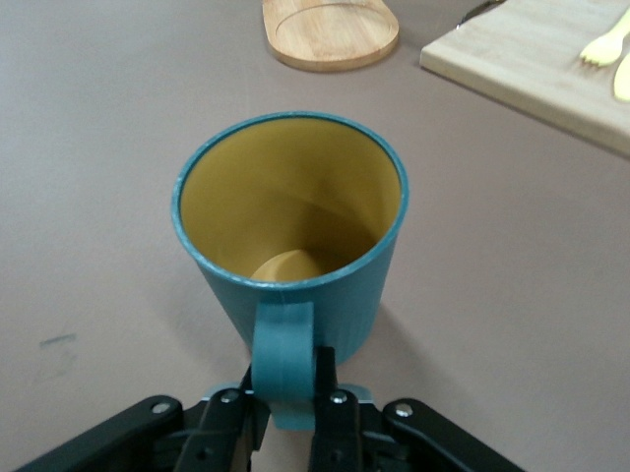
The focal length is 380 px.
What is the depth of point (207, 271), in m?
0.119
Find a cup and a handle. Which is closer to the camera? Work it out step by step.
Cup: pixel (289, 202), depth: about 18.1 cm
Handle: pixel (283, 356), depth: about 10.9 cm
Compare the depths: 10.9 < 18.1
Closer to the camera: handle
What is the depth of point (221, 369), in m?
0.200
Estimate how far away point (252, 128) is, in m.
0.151
